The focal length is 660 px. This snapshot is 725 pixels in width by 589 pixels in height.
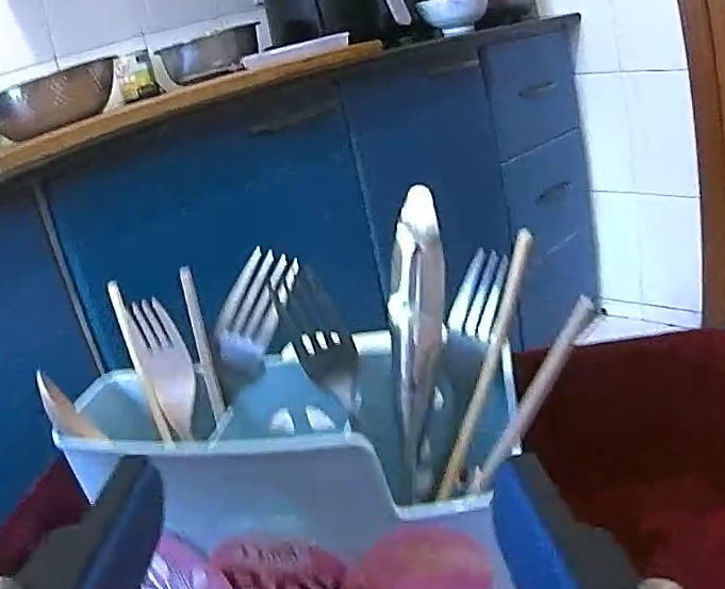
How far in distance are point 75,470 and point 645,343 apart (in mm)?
420

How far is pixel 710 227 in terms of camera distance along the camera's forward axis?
138.5 centimetres

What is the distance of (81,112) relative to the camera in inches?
31.94

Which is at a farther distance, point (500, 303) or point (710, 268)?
point (710, 268)

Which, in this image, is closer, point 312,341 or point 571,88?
point 312,341

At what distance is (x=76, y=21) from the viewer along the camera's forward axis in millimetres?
1111

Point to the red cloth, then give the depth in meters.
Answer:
(696, 498), 0.324 meters

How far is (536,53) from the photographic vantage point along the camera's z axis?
4.352 ft

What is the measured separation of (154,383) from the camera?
294 mm

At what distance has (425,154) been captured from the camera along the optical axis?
3.616 ft

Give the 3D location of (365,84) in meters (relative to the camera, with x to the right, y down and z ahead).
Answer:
(0.007, -0.325, 0.980)

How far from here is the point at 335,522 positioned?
23.0 cm

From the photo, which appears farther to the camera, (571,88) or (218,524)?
(571,88)

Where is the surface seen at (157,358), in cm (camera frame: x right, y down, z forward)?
(-9.5, 3.0, 29.2)

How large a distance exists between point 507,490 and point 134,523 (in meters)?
0.065

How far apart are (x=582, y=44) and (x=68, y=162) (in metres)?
1.228

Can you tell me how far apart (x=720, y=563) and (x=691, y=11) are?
4.276 feet

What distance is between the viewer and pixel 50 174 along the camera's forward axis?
0.657 metres
